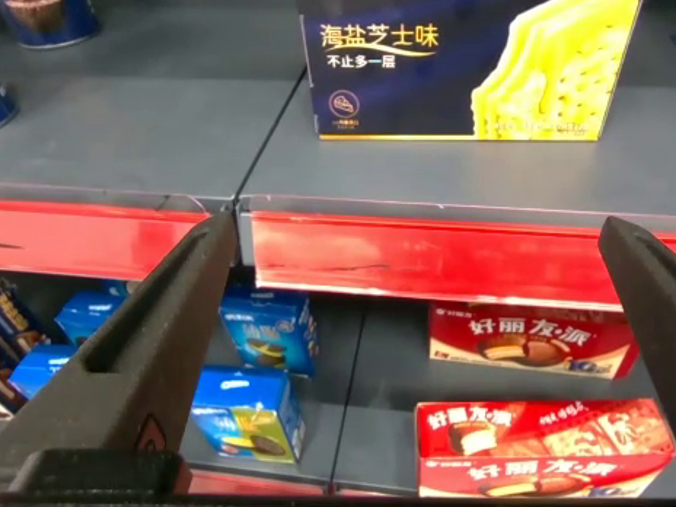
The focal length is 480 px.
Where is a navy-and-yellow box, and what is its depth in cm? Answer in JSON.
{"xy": [449, 60], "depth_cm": 27.7}
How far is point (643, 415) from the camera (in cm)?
50.0
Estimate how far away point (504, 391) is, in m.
0.62
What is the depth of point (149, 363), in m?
0.08
